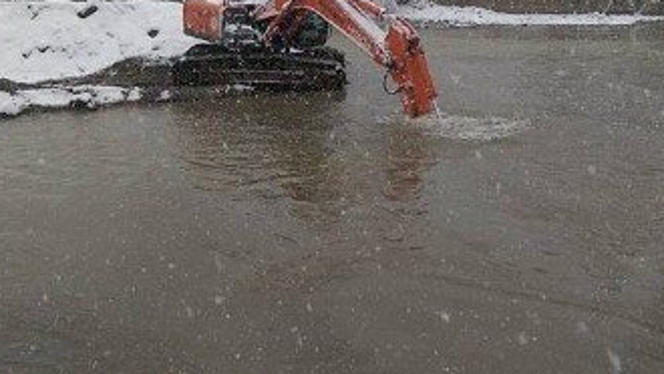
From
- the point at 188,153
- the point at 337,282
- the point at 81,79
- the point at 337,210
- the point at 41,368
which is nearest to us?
the point at 41,368

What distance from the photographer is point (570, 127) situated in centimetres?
1604

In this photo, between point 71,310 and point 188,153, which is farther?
point 188,153

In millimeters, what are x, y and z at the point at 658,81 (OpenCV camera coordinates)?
(6832, -2220, 20420)

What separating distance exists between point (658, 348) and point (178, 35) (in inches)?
593

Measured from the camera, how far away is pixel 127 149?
1526cm

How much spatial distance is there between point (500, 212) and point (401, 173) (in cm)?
219

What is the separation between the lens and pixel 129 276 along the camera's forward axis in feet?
32.2

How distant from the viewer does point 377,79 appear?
2093 cm

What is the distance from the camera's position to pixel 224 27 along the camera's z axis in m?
19.5

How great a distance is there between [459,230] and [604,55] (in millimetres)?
15160

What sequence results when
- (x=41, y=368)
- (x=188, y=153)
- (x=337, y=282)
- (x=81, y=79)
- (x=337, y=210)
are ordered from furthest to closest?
1. (x=81, y=79)
2. (x=188, y=153)
3. (x=337, y=210)
4. (x=337, y=282)
5. (x=41, y=368)

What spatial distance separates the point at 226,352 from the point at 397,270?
2435 millimetres

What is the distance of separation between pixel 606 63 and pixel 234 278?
1589 centimetres

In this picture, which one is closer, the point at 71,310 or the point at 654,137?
the point at 71,310

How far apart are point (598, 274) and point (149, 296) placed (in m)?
4.32

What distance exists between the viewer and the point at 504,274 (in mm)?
9589

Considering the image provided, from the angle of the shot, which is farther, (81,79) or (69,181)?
(81,79)

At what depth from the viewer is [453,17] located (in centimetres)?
3451

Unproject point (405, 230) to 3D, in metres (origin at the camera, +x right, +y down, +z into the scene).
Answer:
(0.83, 0.48, 11.04)

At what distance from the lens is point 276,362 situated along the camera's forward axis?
25.5ft

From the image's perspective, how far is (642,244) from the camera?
10305mm

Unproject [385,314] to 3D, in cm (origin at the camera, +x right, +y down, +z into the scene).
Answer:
(47, 113, 868)
